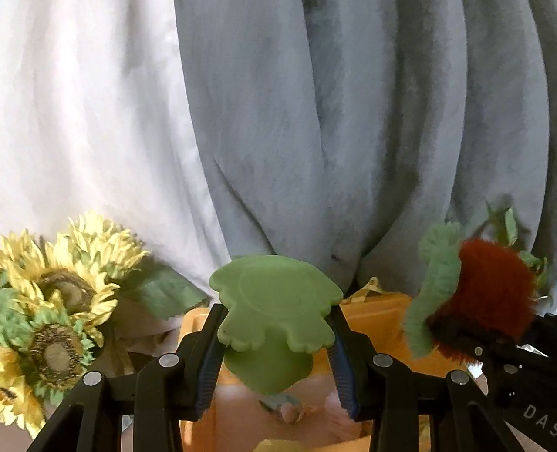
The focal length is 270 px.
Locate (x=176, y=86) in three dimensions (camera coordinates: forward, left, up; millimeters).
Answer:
(280, 123, 173)

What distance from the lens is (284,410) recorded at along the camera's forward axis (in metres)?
0.247

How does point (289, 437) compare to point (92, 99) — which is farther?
point (289, 437)

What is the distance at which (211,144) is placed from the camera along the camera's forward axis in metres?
0.312

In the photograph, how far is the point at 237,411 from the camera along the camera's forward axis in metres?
0.277

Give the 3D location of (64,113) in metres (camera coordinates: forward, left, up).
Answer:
(0.211, 0.240, 0.132)

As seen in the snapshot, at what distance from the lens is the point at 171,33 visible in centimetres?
24.8

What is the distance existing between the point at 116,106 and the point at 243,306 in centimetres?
23.4

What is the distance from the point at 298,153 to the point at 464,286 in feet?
0.650

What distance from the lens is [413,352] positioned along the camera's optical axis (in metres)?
0.116

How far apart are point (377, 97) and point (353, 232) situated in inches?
6.97

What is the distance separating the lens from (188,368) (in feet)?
0.230

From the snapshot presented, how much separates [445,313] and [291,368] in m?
0.077

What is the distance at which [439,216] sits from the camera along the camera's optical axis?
290 mm

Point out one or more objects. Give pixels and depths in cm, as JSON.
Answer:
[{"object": "grey curtain", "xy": [366, 120], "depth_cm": 27.5}, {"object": "open orange bin", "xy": [383, 320], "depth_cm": 31.0}, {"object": "smooth green soft toy", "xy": [274, 316], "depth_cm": 8.6}, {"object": "white curtain", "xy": [60, 128], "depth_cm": 21.7}]

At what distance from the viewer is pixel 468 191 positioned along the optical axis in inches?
12.95

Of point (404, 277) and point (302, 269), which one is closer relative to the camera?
point (302, 269)

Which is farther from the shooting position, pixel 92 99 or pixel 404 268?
pixel 404 268
